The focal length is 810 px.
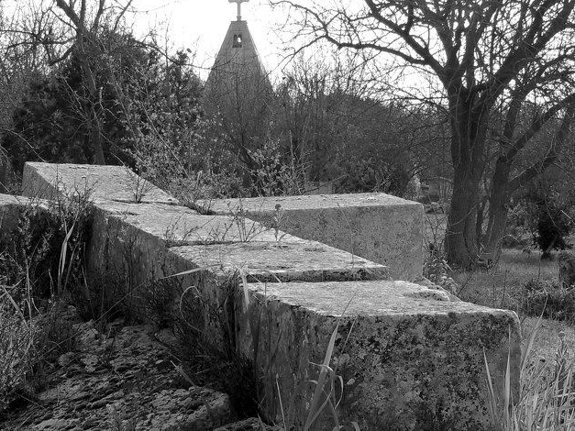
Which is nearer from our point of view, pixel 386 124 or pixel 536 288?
pixel 536 288

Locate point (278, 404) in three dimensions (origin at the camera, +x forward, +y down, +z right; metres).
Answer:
(2.16, 0.51, -0.02)

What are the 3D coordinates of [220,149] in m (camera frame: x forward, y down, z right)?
(14.83, -1.19, -1.23)

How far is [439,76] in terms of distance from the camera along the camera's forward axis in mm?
14201

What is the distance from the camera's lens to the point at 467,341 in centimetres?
198

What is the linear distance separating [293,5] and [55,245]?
1095 centimetres

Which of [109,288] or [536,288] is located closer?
[109,288]

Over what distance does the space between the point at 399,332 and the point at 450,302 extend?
0.98 feet

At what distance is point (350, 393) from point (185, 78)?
11.2 metres

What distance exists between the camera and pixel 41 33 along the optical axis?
1252 centimetres

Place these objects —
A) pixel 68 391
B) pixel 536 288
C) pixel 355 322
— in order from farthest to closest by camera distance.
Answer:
pixel 536 288 > pixel 68 391 > pixel 355 322

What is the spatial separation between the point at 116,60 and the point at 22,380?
34.5 ft

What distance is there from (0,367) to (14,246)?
4.20 feet

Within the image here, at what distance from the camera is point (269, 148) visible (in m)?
6.01

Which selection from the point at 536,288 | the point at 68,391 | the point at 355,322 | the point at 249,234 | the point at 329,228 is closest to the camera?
the point at 355,322

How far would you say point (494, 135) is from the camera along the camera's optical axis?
14.2 meters

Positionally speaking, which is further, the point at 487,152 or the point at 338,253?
the point at 487,152

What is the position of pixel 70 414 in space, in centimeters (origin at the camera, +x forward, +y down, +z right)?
(261, 66, -72)

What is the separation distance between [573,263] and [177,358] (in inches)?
386

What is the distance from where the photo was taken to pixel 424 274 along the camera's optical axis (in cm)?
621

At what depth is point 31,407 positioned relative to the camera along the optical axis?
274 cm

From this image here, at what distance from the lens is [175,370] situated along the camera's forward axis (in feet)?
8.84

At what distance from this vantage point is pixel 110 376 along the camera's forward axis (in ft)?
9.34
